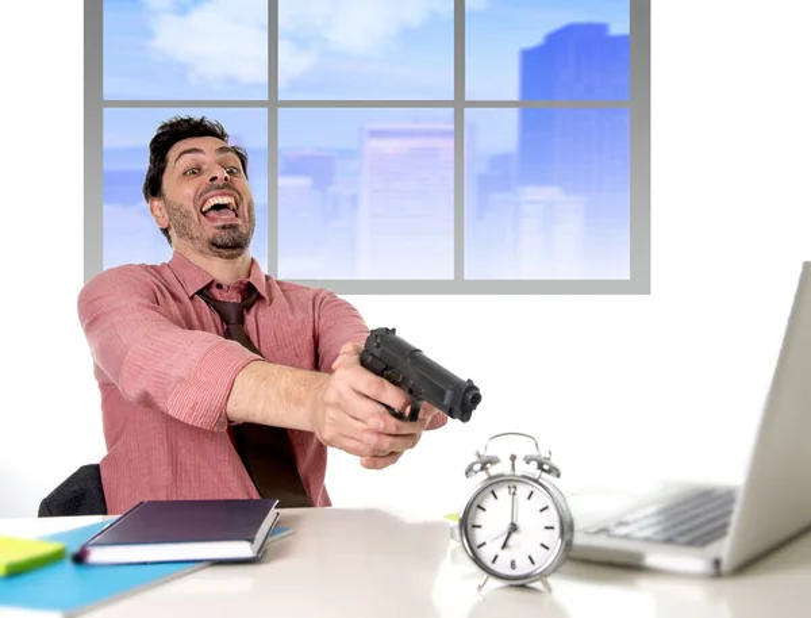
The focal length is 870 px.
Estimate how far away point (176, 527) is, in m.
1.06
